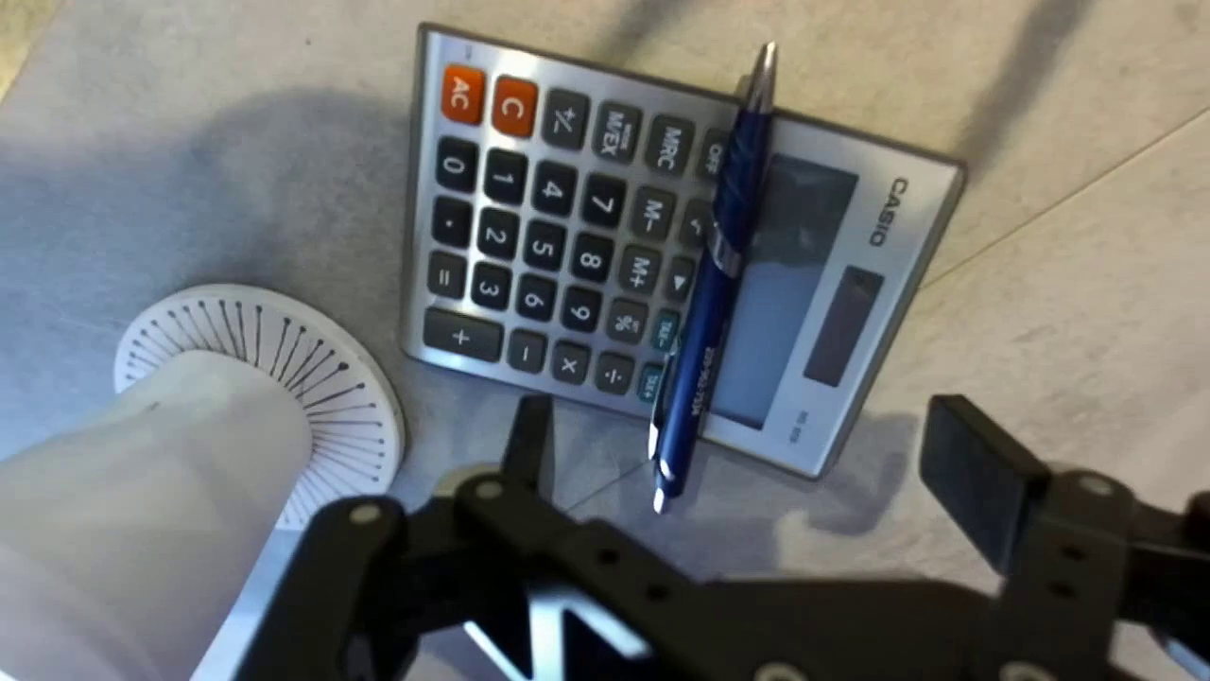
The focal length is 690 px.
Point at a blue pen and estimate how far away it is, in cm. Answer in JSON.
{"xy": [715, 283], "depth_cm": 18.5}
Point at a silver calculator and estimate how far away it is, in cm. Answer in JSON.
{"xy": [850, 235], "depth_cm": 17.8}
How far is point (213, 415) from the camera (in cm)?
21.1
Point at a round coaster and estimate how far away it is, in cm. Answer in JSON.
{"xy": [354, 389], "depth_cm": 23.8}
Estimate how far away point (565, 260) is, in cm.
20.0
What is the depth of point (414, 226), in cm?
20.2
